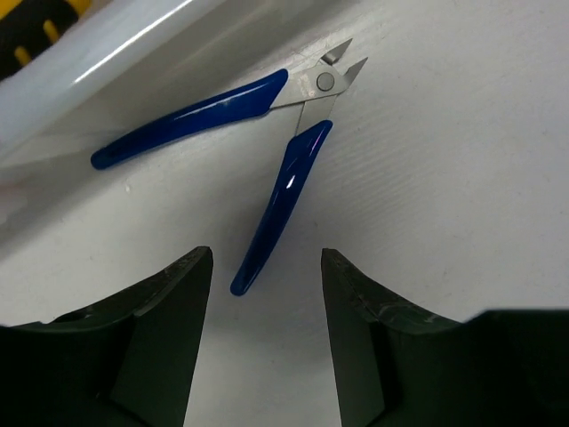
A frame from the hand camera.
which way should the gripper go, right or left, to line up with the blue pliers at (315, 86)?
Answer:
Right
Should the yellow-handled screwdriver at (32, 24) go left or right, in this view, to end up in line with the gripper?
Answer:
Right
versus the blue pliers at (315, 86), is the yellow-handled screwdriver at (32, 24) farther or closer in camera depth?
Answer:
Closer
